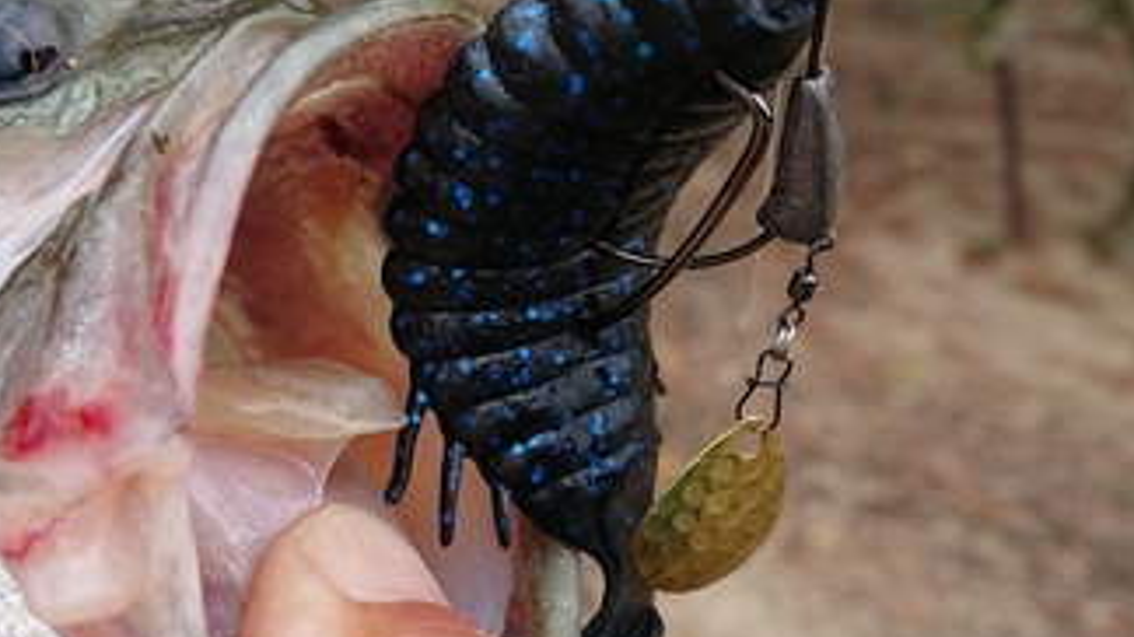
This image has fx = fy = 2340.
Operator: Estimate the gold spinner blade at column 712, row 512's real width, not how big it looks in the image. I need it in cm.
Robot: about 1.0 cm
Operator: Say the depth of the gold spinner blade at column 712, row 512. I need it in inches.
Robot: about 8.6 in
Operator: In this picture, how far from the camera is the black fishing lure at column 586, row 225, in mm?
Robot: about 207 mm
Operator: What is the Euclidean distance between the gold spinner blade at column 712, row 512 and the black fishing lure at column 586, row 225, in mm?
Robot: about 31 mm
